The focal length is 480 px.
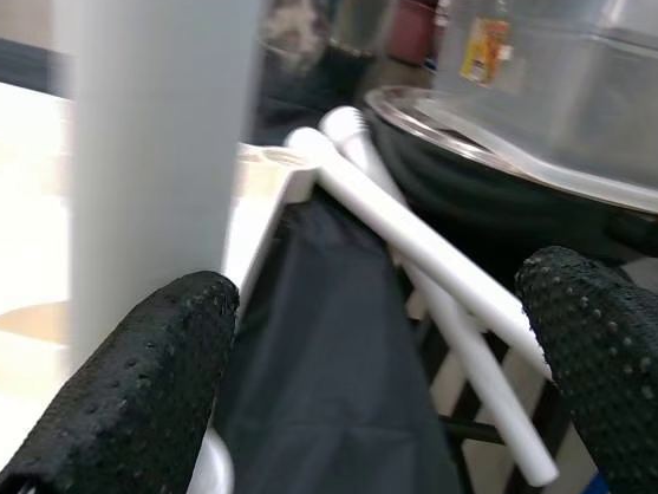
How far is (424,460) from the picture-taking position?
230 millimetres

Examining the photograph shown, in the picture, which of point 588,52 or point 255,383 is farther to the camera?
point 588,52

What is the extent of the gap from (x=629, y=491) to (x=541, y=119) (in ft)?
1.149

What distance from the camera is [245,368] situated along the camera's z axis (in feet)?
0.821

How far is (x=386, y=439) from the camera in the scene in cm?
23.2

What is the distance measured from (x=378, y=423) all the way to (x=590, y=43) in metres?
0.298

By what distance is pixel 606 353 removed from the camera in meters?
0.072

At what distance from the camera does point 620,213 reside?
1.209 feet

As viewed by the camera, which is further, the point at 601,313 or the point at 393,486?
the point at 393,486

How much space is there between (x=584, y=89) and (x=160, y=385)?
38.2cm

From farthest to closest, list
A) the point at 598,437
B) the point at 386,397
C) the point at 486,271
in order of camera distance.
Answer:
the point at 486,271 > the point at 386,397 > the point at 598,437

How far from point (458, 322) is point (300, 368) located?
18.2 centimetres

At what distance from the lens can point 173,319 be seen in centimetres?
7.6

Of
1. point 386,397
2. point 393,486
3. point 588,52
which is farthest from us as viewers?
point 588,52

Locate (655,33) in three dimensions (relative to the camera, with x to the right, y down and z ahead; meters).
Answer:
(0.229, -0.150, 0.322)

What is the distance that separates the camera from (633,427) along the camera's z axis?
6.7 cm

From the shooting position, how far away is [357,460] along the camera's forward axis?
216mm

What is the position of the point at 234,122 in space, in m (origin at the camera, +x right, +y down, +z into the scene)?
(-0.019, -0.025, 0.098)

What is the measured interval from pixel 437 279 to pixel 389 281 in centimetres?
4.3

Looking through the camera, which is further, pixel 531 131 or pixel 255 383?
pixel 531 131

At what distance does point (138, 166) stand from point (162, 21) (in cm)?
2.7

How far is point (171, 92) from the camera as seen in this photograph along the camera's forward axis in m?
0.090

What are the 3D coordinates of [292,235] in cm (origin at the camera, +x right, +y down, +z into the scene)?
(-2.9, -0.8, 39.1)
